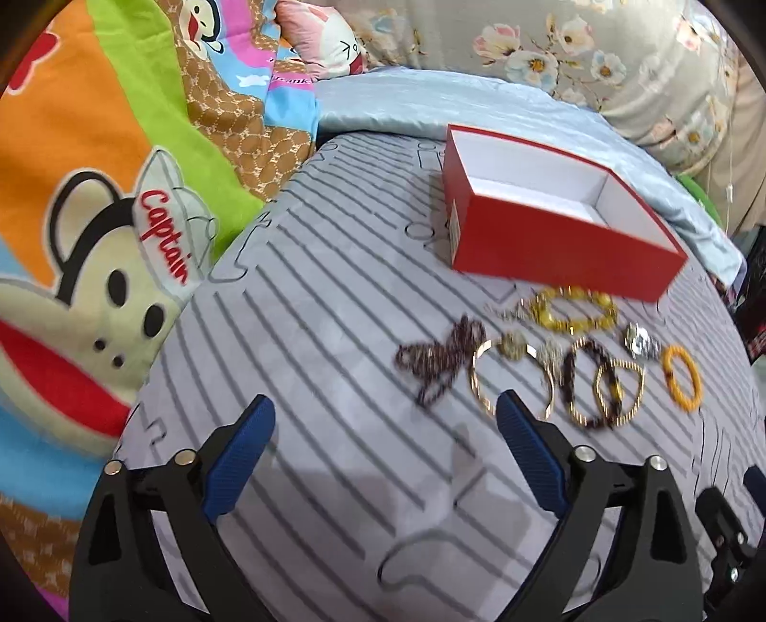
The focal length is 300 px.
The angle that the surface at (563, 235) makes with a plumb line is 2 deg.
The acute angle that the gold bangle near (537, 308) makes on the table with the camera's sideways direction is 1 deg.
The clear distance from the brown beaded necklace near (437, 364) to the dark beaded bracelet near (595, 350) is 0.061m.
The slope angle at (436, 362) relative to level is 3 deg.
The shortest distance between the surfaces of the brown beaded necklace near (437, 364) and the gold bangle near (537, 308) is 0.040m.
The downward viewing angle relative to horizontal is 51 deg.
